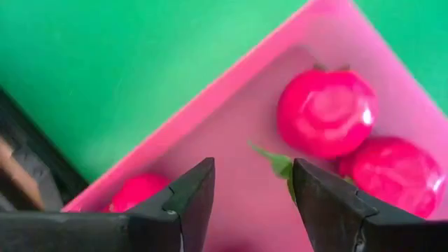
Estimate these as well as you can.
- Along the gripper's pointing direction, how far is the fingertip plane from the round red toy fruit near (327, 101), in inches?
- The round red toy fruit near (327, 101): 2 in.
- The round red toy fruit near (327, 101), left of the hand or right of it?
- Going by the photo, right.
